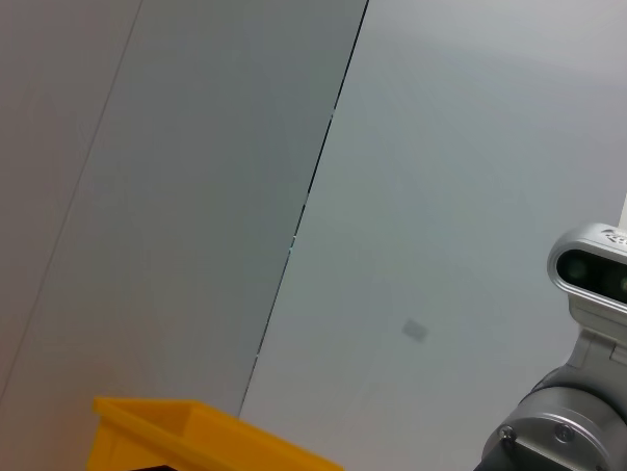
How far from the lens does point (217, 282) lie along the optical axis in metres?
0.75

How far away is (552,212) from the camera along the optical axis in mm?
812

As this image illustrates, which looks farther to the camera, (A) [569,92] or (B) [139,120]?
(A) [569,92]

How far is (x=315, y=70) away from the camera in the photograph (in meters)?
0.84

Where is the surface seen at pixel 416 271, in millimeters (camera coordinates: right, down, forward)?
(136, 48, 842)

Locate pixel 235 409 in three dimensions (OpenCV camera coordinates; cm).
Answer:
(-10.5, 23.4, 85.4)

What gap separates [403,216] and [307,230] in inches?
5.36

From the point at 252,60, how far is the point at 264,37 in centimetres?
3.4

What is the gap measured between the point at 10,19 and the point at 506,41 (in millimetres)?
642

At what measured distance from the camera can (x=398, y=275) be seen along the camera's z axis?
847mm

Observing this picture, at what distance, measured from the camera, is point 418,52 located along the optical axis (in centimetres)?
89.6

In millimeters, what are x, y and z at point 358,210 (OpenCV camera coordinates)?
(62, -35, 877)

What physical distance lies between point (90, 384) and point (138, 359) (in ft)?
0.21

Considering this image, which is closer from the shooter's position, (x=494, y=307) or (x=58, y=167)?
(x=58, y=167)

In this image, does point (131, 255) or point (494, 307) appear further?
point (494, 307)

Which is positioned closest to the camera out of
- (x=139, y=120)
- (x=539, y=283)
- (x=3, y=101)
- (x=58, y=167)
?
(x=3, y=101)

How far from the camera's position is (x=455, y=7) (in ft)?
2.93

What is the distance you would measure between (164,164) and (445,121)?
0.42 m

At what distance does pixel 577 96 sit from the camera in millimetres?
828

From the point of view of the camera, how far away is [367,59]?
914 millimetres

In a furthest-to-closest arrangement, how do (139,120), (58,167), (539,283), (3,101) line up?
1. (539,283)
2. (139,120)
3. (58,167)
4. (3,101)

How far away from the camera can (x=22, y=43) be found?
0.46 metres

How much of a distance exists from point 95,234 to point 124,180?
0.184ft
